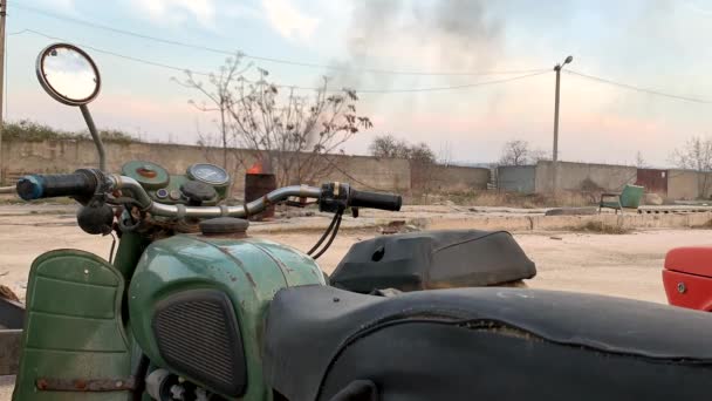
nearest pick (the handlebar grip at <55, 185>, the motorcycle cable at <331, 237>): the handlebar grip
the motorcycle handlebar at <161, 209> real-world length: 0.70 m
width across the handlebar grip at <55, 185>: 0.04 m
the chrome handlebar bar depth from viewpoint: 1.75 m
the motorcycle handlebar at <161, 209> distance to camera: 1.71 m
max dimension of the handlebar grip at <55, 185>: 0.14 m
